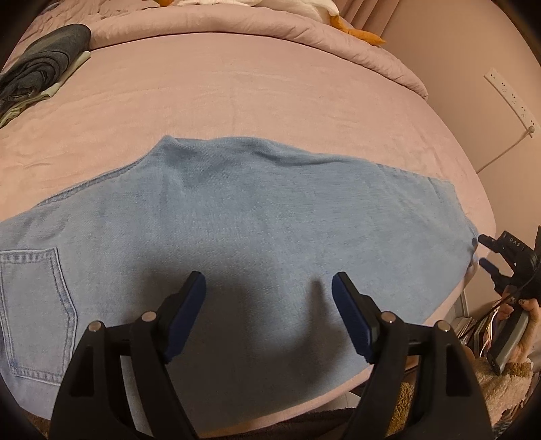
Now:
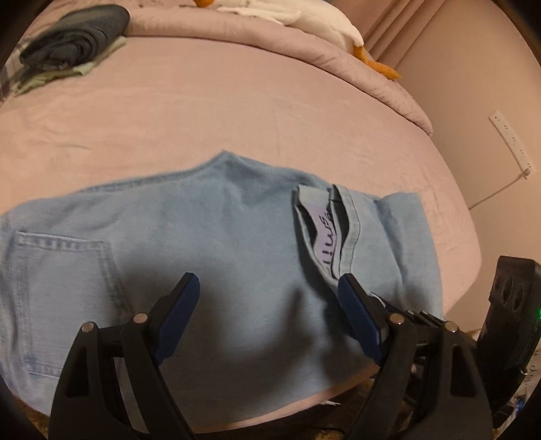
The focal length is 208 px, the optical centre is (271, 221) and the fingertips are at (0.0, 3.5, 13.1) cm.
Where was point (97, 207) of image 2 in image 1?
[48, 217]
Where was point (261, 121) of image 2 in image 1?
[215, 98]
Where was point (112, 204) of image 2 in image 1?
[59, 212]
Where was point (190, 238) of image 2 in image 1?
[125, 235]
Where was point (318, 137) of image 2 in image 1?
[286, 104]
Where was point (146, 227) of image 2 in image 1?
[85, 230]
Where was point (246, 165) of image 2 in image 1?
[179, 144]
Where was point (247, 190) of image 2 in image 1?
[187, 172]
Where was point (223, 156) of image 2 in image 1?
[161, 142]
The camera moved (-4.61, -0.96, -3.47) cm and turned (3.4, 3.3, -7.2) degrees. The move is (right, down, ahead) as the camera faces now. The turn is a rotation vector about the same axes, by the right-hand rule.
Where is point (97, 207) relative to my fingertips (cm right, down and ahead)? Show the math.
In image 1: (48, 217)
Lens distortion: too large to triangulate
Estimated depth ~ 11.2 cm
Right of the camera ~ -12.7 cm
Down from the camera ~ -1.0 cm
Offset = (right, down, depth) - fingertips = (-12.7, -1.0, 11.2) - (0.0, 3.5, 13.1) = (-12.7, -4.5, -1.9) cm
Between the fingers? no
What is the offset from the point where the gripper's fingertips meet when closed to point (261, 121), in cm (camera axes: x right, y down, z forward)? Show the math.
In image 1: (215, 98)
Lens distortion: too large to triangulate
Estimated depth ~ 24.8 cm
Right of the camera ~ -1.3 cm
Down from the camera ~ -13.0 cm
Offset = (right, down, depth) - fingertips = (-1.3, -13.0, 24.8) - (0.0, 3.5, 13.1) = (-1.3, -16.5, 11.7) cm
Between the fingers? no
